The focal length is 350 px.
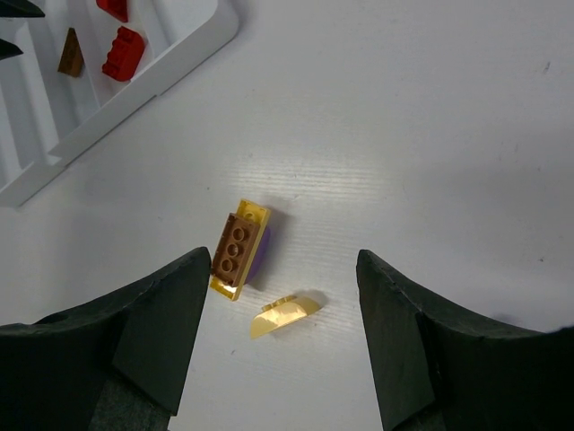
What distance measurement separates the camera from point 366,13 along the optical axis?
1.079 ft

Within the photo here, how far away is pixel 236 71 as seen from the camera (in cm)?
38.3

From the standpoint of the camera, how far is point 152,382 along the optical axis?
0.305 ft

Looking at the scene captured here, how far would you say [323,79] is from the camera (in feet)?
1.124

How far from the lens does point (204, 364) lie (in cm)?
38.0

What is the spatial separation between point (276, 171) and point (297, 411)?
0.234 meters

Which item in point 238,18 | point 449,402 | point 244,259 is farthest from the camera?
point 238,18

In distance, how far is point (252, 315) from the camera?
360 millimetres

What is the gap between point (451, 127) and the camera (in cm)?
29.4

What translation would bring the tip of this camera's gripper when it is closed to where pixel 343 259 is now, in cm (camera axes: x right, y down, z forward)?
(5.1, 2.4, 17.6)

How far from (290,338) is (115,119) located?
0.337 metres

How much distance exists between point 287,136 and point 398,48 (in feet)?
0.424

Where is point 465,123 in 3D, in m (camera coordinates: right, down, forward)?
(0.142, -0.075, 0.290)

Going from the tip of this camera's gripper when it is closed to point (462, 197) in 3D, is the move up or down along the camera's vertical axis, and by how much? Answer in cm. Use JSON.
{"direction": "up", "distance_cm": 3.2}

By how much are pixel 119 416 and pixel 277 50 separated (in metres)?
0.358

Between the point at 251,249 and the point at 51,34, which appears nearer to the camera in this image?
the point at 251,249

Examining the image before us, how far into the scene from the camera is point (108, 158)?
0.456 metres

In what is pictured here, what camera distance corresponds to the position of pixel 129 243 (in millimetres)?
433

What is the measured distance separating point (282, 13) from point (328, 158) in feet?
0.542

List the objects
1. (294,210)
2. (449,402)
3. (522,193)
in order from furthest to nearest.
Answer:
(294,210)
(522,193)
(449,402)

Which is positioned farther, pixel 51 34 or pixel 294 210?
pixel 51 34

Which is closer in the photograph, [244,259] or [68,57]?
[244,259]

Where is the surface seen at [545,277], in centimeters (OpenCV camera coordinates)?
(19.0, 4.8, 26.2)

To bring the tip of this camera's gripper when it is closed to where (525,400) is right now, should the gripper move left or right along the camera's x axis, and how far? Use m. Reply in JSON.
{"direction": "right", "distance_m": 0.035}

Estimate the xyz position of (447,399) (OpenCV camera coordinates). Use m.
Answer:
(0.027, 0.033, 0.062)

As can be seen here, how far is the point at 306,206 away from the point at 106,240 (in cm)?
27.9

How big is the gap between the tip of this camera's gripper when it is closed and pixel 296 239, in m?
0.196
